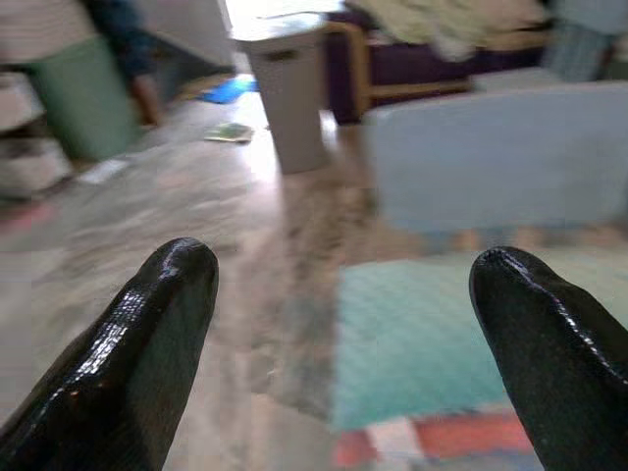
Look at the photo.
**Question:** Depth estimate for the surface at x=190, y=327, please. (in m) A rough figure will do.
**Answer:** Roughly 0.08 m.

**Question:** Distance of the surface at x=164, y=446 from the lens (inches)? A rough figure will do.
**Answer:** The camera is 3 in from the surface at x=164, y=446.

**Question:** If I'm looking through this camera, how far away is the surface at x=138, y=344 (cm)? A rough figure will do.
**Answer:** About 6 cm.

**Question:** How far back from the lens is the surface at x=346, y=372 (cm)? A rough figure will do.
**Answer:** It's 49 cm away.

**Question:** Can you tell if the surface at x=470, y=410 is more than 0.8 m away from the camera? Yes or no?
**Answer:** No.

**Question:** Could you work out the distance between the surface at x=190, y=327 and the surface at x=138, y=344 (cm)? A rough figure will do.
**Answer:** Estimated: 2 cm.

